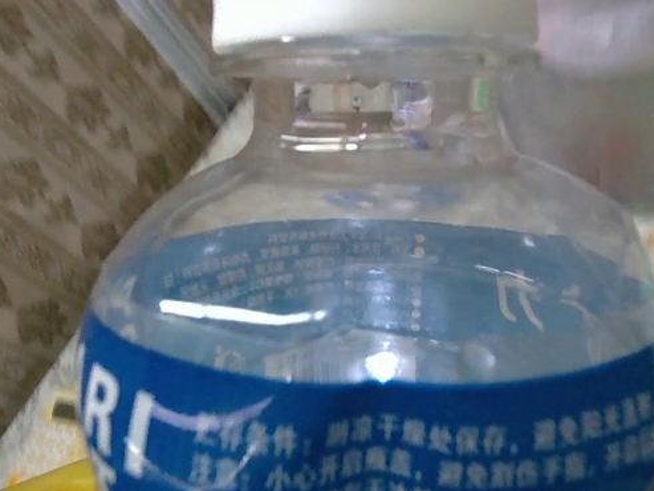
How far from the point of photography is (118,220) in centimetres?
83.1

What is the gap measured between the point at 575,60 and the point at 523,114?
0.10m

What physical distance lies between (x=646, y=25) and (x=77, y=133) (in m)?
0.73

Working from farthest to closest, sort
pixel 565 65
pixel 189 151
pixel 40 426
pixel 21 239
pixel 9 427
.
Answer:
pixel 189 151 → pixel 21 239 → pixel 9 427 → pixel 40 426 → pixel 565 65

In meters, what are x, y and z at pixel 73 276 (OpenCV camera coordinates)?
(-0.370, 0.046, 0.783)

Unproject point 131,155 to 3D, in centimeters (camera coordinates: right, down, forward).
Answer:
(-30.5, -14.0, 83.8)

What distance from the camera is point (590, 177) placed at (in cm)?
41.1

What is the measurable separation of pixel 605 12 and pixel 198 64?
0.73 metres

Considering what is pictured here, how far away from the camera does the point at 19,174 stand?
715 mm

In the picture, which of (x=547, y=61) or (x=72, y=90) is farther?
(x=72, y=90)

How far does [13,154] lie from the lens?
0.71 m

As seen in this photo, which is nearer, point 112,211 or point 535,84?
point 535,84

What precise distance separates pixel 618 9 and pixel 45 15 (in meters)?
0.72

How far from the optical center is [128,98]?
826 mm

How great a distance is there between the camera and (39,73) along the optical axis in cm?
72.3

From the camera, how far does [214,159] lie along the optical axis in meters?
0.83

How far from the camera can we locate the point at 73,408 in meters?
0.60

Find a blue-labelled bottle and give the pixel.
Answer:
[376,361]
